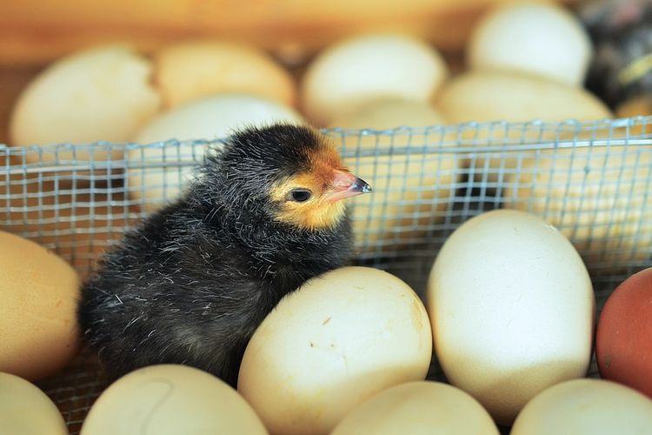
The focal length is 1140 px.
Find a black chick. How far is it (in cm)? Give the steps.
Pixel: (222, 255)
Edge pixels: (102, 359), (336, 156)
Apparent size = √((336 − 102)² + (359 − 156)²) = 310 px
Actual size ≈ 8.6 cm
Distance = focal length × actual size ÷ apparent size = 1140 × 8.6 ÷ 310 = 31.6 cm
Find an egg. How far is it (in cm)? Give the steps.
Pixel: (510, 311)
Edge pixels: (503, 210), (512, 420)
Apparent size = √((512 − 503)² + (420 − 210)²) = 210 px
Actual size ≈ 5.6 cm
Distance = focal length × actual size ÷ apparent size = 1140 × 5.6 ÷ 210 = 30.4 cm
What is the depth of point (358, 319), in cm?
29.7
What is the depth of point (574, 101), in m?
0.414
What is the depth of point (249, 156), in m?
0.317
